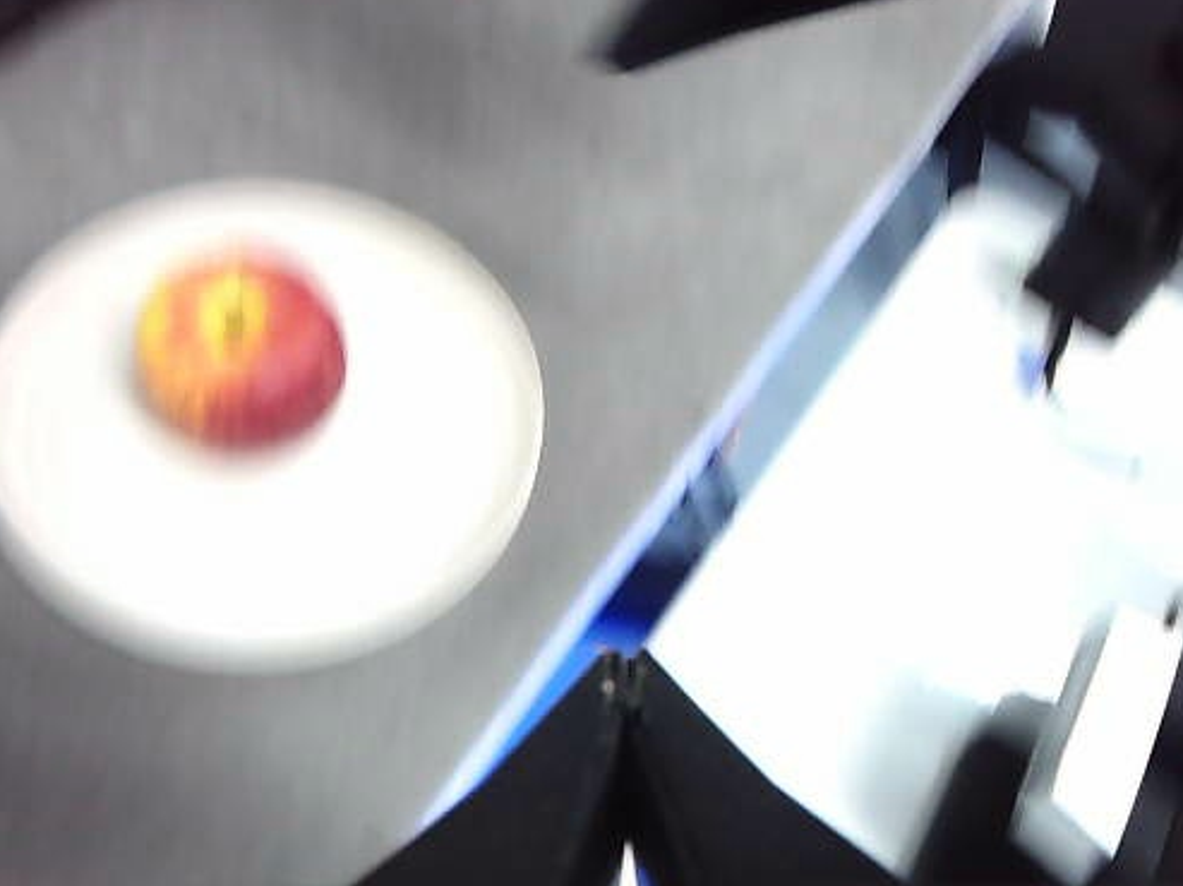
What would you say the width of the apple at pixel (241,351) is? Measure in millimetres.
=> 75 millimetres.
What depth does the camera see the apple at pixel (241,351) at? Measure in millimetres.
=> 408 millimetres.
